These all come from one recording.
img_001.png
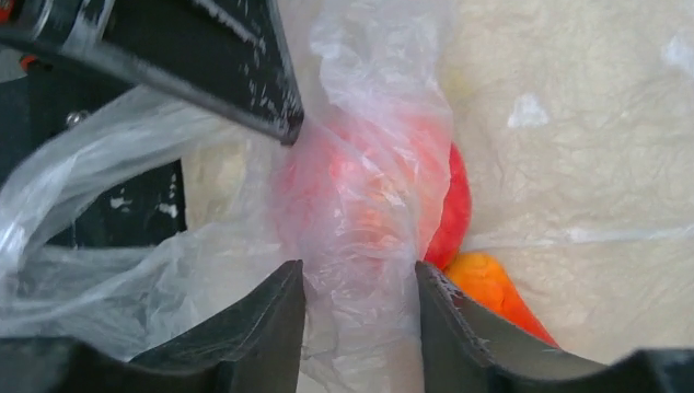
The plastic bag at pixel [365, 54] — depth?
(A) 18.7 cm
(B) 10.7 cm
(A) 18.7 cm

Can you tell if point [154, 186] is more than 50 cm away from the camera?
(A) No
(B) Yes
(A) No

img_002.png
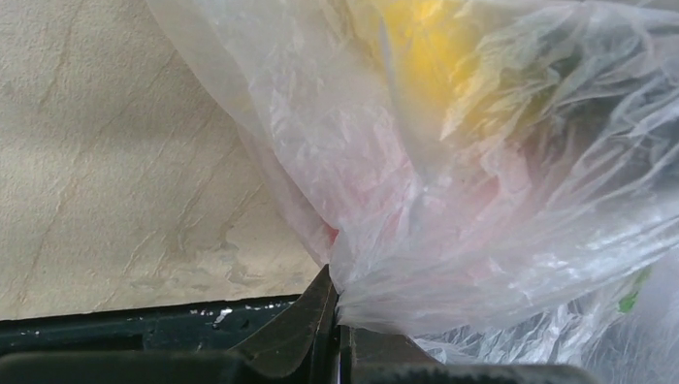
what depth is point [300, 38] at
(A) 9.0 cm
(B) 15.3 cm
(B) 15.3 cm

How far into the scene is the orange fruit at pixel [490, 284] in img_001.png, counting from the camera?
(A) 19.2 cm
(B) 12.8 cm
(A) 19.2 cm

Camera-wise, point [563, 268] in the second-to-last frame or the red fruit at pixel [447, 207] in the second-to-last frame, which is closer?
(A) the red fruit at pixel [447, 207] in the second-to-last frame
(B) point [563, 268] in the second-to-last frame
(A) the red fruit at pixel [447, 207] in the second-to-last frame

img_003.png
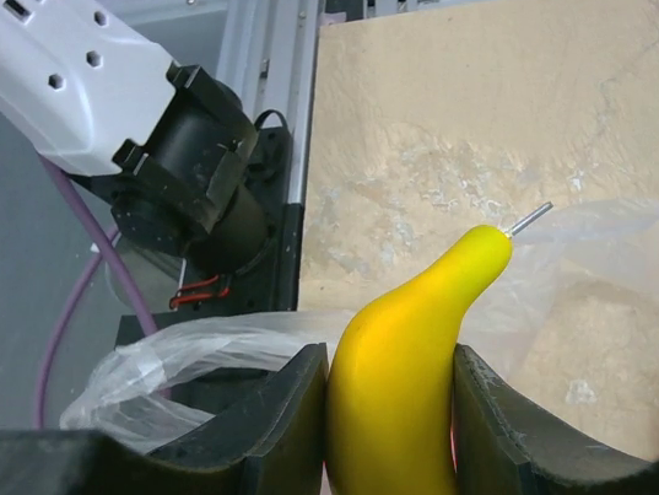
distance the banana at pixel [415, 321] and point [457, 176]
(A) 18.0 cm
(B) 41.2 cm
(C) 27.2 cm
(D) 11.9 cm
(C) 27.2 cm

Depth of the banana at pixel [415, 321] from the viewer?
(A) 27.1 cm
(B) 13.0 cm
(B) 13.0 cm

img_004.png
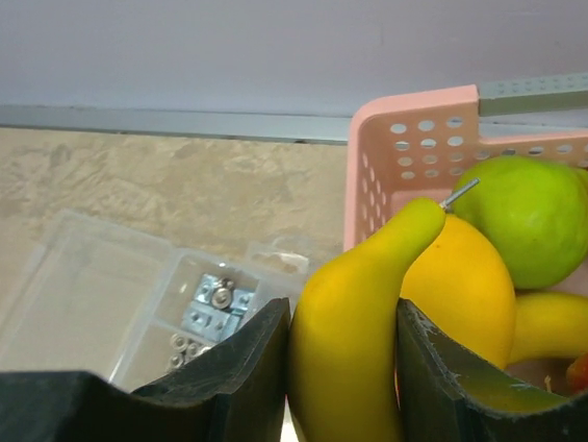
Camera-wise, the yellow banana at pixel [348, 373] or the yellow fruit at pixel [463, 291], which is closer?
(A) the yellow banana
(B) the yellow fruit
(A) the yellow banana

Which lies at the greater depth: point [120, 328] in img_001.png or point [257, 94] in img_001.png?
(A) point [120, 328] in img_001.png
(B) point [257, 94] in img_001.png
(A) point [120, 328] in img_001.png

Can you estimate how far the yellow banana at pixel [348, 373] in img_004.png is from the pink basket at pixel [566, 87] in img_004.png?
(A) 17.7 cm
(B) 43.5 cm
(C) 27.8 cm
(A) 17.7 cm

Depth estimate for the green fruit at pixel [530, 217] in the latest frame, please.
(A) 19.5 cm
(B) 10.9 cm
(A) 19.5 cm

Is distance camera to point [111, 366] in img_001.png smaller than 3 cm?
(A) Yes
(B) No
(B) No

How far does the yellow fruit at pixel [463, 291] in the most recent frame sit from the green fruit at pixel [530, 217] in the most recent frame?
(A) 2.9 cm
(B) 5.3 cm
(B) 5.3 cm

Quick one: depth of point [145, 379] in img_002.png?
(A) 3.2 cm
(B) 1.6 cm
(A) 3.2 cm

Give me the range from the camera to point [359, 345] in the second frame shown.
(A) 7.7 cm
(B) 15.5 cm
(A) 7.7 cm

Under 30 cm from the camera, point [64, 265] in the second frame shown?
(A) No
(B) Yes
(B) Yes

